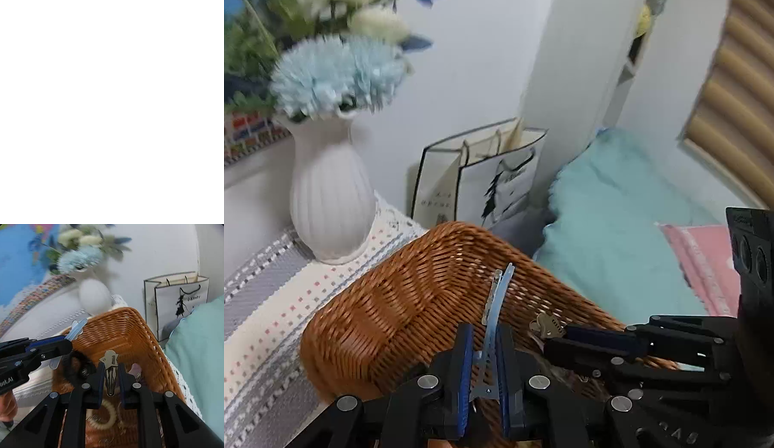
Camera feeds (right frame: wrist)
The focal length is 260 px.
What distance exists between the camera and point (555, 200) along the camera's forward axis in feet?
1.252

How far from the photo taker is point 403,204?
0.469m

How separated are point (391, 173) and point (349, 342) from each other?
302mm

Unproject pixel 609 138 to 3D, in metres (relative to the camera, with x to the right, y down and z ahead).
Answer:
(0.349, -0.280, 0.762)

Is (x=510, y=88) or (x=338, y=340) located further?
(x=510, y=88)

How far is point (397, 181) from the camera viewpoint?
427 mm

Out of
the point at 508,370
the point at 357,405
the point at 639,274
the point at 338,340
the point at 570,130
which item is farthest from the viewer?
the point at 570,130

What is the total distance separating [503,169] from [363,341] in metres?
0.407

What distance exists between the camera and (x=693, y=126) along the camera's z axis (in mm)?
891

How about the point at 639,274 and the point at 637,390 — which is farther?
the point at 639,274

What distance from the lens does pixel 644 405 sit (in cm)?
7.9

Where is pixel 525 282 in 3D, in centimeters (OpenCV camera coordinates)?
(2.3, 5.0, 22.9)

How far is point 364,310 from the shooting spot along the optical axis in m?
0.171

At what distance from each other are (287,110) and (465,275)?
0.688 feet

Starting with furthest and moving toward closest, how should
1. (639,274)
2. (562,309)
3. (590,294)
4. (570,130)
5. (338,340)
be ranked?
(570,130)
(639,274)
(590,294)
(562,309)
(338,340)

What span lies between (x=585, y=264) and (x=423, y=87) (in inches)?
13.51

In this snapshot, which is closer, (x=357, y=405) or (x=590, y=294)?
(x=357, y=405)

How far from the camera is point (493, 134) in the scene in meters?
0.567

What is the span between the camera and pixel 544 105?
650mm

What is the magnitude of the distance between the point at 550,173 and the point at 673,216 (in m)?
0.392

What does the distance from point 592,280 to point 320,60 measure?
335 mm

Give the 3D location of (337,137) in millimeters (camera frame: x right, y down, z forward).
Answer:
(-129, -75, 178)

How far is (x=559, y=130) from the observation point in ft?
2.186
